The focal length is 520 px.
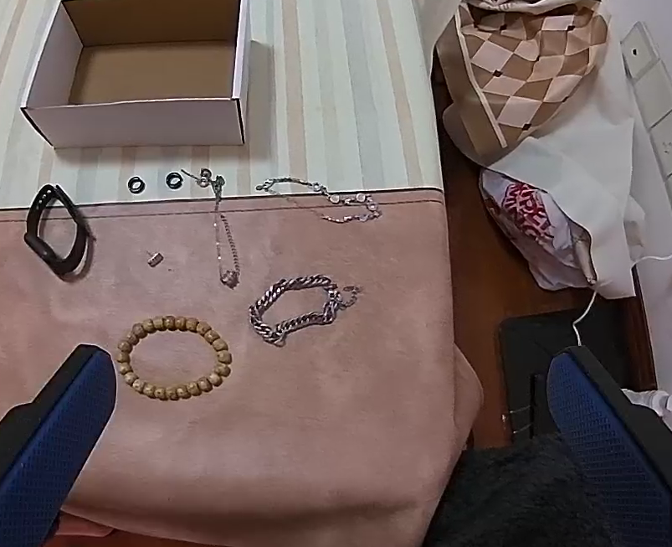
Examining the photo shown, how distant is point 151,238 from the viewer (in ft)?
1.290

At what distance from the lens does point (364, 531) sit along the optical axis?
364mm

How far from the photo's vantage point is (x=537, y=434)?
30.83 inches

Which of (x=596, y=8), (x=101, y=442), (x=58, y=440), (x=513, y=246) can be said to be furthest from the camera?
(x=513, y=246)

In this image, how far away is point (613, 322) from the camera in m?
0.841

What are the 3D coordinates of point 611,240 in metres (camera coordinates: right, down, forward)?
(0.408, -0.037, 0.690)

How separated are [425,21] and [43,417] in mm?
609

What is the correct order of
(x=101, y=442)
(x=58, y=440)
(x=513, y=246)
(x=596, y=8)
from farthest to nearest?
(x=513, y=246) > (x=596, y=8) > (x=101, y=442) > (x=58, y=440)

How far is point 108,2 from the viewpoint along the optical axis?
378 millimetres

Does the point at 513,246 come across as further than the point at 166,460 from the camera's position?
Yes

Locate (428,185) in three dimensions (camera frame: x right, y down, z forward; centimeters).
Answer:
(7.8, -7.3, 42.6)

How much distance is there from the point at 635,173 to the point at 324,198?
0.649m

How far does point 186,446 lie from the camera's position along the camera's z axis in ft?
1.167

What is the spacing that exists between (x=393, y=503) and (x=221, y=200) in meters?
0.271

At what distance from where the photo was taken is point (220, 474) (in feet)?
1.157

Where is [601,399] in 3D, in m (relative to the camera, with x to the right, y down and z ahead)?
(0.051, 0.026, 0.090)

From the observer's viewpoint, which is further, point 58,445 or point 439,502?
point 439,502

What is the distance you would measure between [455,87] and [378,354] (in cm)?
56.8

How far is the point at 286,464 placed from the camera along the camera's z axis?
0.359 m

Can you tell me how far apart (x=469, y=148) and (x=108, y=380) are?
82.2cm

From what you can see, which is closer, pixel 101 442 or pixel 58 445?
pixel 58 445

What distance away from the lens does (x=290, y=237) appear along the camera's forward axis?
0.404 meters

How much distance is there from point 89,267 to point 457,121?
66.6cm
